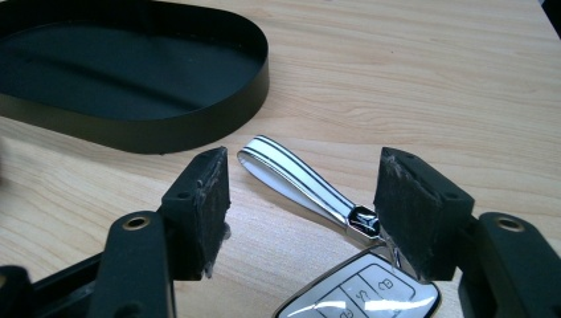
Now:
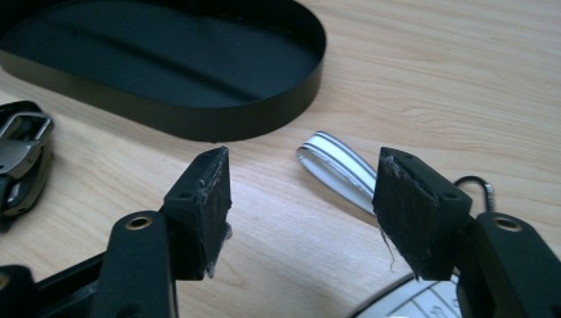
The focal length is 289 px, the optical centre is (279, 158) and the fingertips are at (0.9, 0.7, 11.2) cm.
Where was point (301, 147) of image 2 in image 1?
[240, 151]
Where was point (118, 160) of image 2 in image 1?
[65, 178]
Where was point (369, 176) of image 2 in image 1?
[308, 176]
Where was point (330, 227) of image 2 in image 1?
[271, 226]
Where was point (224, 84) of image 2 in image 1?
[175, 97]
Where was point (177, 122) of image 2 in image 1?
[127, 136]
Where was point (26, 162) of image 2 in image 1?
out of view
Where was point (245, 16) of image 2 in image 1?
[198, 33]
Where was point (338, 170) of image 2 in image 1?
[276, 171]
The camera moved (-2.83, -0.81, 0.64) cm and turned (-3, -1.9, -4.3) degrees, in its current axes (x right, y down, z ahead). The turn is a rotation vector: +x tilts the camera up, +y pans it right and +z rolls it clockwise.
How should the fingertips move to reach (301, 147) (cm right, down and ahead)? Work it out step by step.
Match in image 1: (240, 151)
Lens distortion: small
Corrected for the turn = (240, 151) rotated by (3, 1.9, 4.3) degrees = (251, 133)
Parallax in x = 251 - 301 = -50 px
Pixels from centre = 251 - 279 = -28 px
Depth = (focal length * move right - pixels from centre * move ahead) / parallax = (289 * (-2.83) - (-28) * 0.64) / (-50) = (-817.87 - (-17.92)) / (-50) = -799.95 / (-50) = 16.0 cm
Right of the camera = (x - centre x) * depth / focal length = (301 - 279) * 16.0 / 289 = 1.2 cm
Down from the camera = (y - centre y) * depth / focal length = (147 - 158) * 16.0 / 289 = -0.6 cm
Offset = (right, down, depth) - fingertips = (1.2, -0.6, 16.0) - (0.9, 0.7, 11.2) = (0.3, -1.3, 4.8) cm
Between the fingers? no
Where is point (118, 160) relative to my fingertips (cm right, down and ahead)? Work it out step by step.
Match in image 1: (65, 178)
Lens distortion: small
Corrected for the turn = (65, 178) rotated by (3, 1.9, 4.3) degrees = (79, 147)
Parallax in x = 79 - 118 = -39 px
Pixels from centre = 79 - 279 = -200 px
Depth = (focal length * move right - pixels from centre * move ahead) / parallax = (289 * (-2.83) - (-200) * 0.64) / (-39) = (-817.87 - (-128)) / (-39) = -689.87 / (-39) = 17.7 cm
Right of the camera = (x - centre x) * depth / focal length = (118 - 279) * 17.7 / 289 = -9.9 cm
Down from the camera = (y - centre y) * depth / focal length = (160 - 158) * 17.7 / 289 = 0.1 cm
Offset = (right, down, depth) - fingertips = (-9.9, 0.1, 17.7) - (0.9, 0.7, 11.2) = (-10.8, -0.6, 6.5) cm
Between the fingers? no
